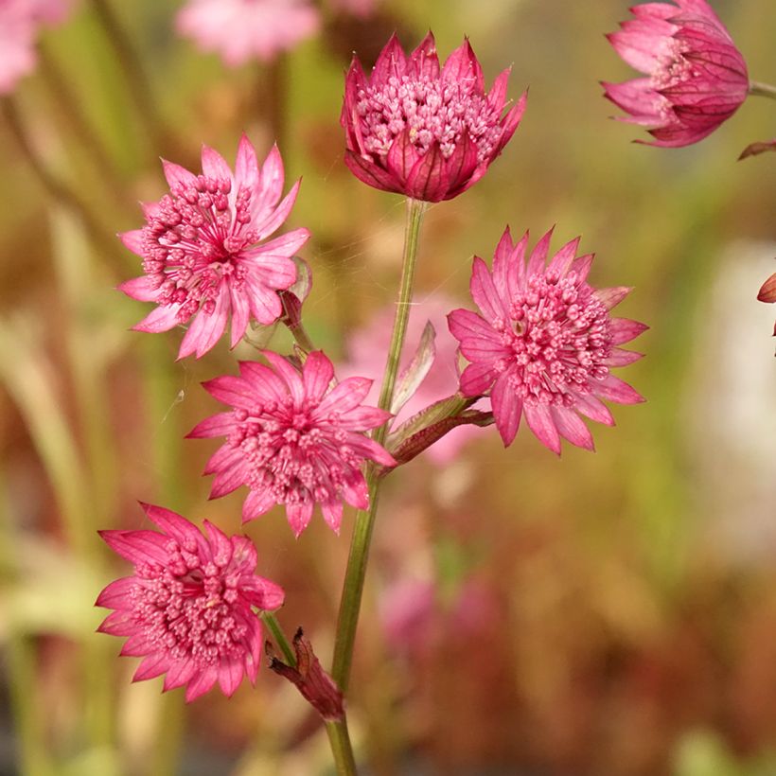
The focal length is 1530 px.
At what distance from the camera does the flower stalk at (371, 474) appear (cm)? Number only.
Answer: 17.9
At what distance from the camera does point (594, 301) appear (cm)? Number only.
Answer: 18.4
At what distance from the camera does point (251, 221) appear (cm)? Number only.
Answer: 18.1
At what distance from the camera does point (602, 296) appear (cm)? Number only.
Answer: 18.7
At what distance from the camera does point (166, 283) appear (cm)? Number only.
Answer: 18.0
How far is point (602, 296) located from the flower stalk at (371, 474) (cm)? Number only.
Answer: 3.6
